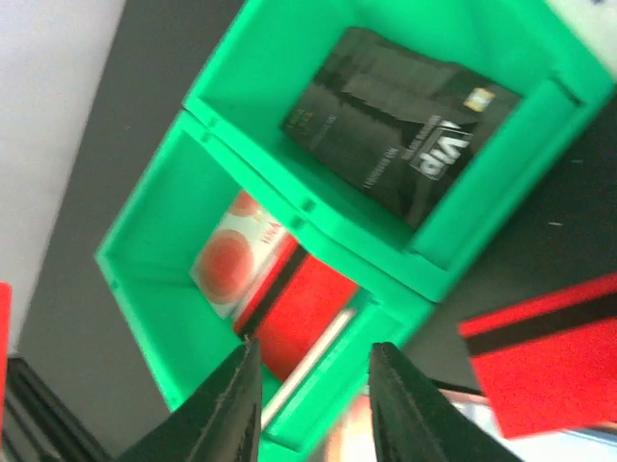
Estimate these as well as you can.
Suppose a toy car drives from the red card @ (543, 353) straight to the photo's right side. Does it have to cross the middle of the photo?
=> No.
If the image were rotated 180 degrees, which side would the red card @ (543, 353) be on, left or right?
=> Left.
